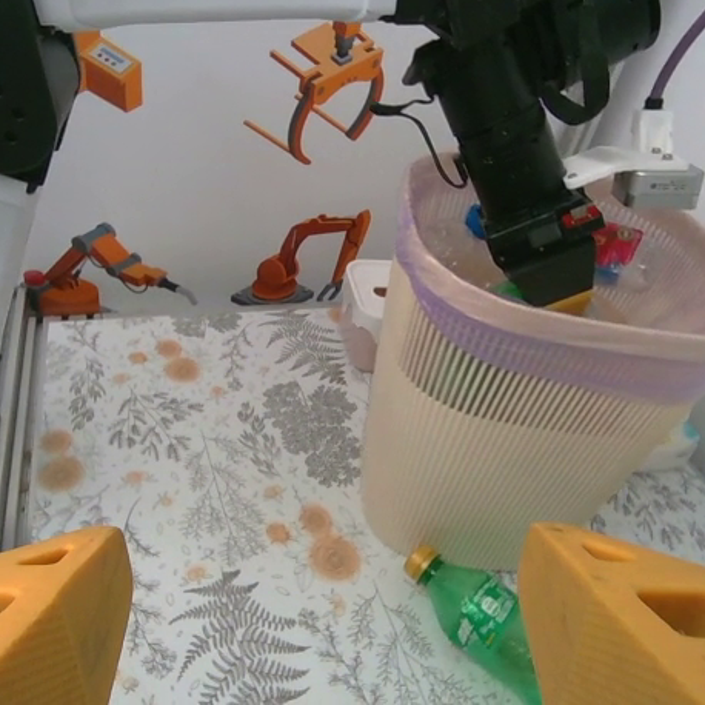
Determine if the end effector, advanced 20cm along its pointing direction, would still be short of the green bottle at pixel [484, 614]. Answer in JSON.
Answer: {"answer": true}
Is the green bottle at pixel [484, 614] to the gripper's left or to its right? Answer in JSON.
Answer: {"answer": "right"}
